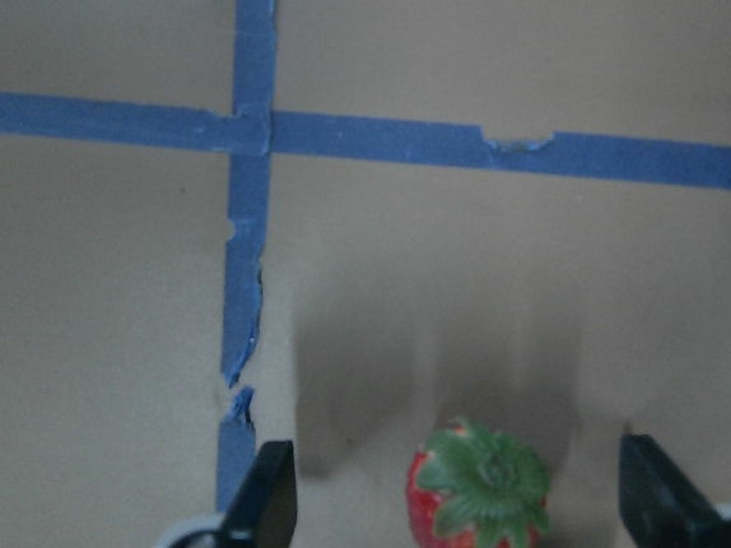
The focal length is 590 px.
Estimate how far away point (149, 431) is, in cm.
15.1
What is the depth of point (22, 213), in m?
0.15
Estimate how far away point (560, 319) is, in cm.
14.0
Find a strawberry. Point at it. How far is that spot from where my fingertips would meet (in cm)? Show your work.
Where the fingertips would meet: pixel (454, 457), depth: about 16.0 cm
Strawberry: pixel (476, 483), depth: about 12.4 cm
Ahead = object depth - fingertip depth = 12.4 - 16.0 = -3.6 cm
Right of the fingertips: about 0.2 cm
Down from the fingertips: about -0.8 cm
Distance = sqrt(ahead^2 + right^2 + down^2) = sqrt((-3.6)^2 + 0.2^2 + (-0.8)^2) = 3.7 cm
